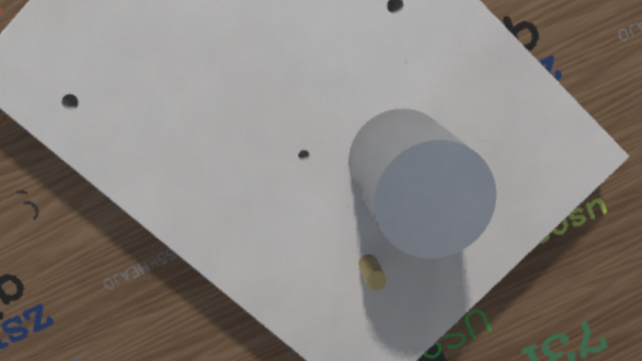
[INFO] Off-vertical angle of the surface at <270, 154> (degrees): 90
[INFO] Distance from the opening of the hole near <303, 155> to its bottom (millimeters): 7
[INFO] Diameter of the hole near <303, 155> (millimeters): 4
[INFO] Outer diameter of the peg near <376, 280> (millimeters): 8
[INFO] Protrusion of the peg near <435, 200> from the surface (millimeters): 51
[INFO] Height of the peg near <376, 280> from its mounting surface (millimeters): 17
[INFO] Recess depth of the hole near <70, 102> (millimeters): 10
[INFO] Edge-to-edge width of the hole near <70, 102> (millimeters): 6
